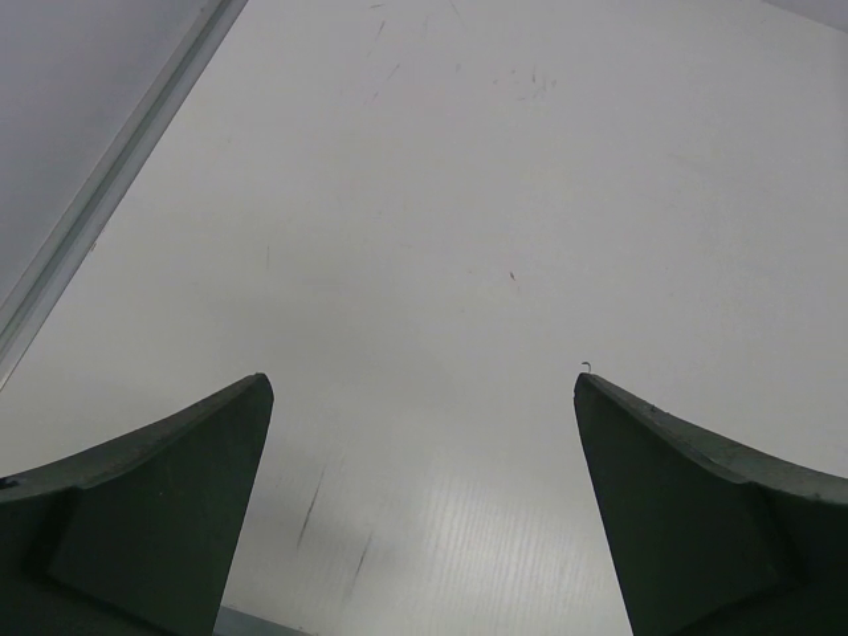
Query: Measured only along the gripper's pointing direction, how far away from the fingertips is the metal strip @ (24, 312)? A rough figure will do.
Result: About 17 cm
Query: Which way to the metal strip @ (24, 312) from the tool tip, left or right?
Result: Left
